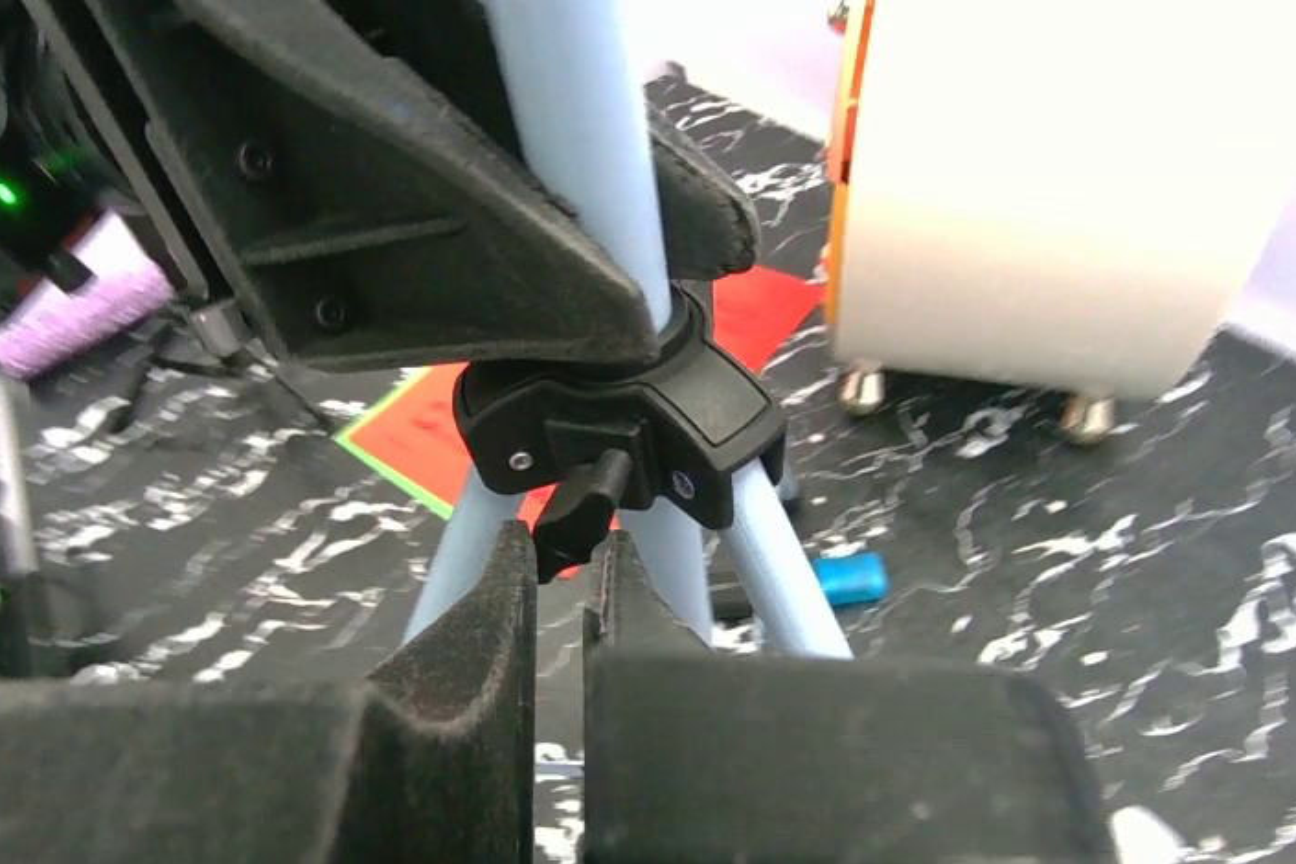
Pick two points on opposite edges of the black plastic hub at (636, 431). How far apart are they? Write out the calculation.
True size: about 5.4 cm
Endpoints: (490, 486), (762, 384)
Apparent size = sqrt((762 - 490)^2 + (486 - 384)^2) = 290 px
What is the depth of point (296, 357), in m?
0.153
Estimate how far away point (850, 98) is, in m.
0.344
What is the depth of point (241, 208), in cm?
14.0
